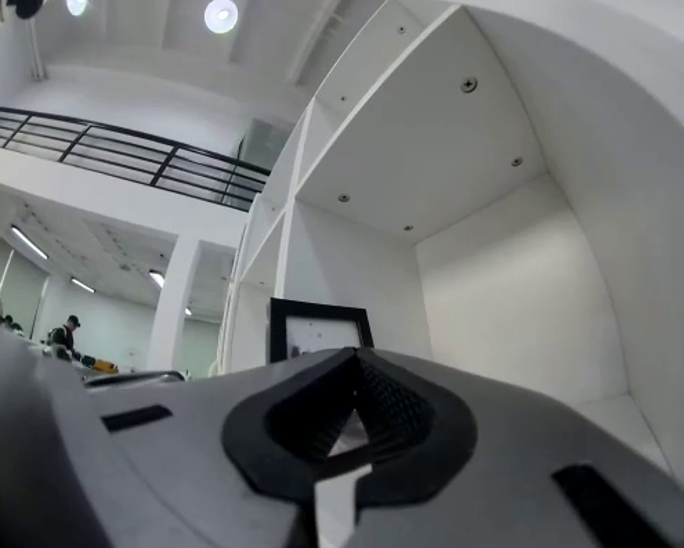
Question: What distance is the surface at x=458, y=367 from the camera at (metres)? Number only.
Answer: 0.268

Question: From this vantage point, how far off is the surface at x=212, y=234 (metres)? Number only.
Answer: 1.962

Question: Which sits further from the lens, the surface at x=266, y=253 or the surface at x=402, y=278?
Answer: surface at x=266, y=253

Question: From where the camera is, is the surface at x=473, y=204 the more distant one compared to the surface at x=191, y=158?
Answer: no

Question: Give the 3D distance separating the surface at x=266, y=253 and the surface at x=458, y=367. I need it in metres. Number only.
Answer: 0.393

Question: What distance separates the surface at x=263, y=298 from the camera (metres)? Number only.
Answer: 0.601

